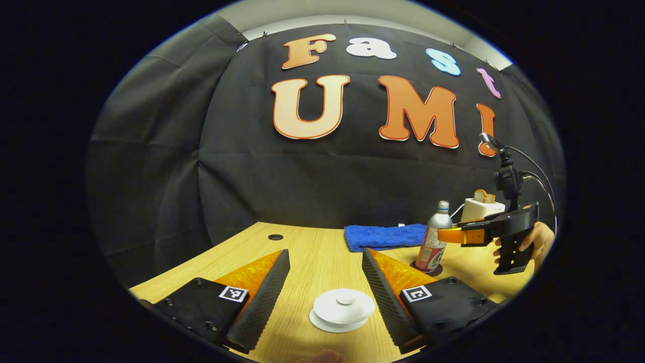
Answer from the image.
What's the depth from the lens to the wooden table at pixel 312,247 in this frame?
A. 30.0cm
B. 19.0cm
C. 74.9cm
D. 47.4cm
D. 47.4cm
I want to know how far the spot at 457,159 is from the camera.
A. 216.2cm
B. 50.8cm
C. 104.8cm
B. 50.8cm
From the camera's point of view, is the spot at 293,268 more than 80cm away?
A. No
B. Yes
A. No
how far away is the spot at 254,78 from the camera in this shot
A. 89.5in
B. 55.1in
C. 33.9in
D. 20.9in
D. 20.9in
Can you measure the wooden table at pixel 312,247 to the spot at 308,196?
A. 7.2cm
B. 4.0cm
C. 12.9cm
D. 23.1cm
D. 23.1cm
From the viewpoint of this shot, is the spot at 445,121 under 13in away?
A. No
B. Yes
A. No
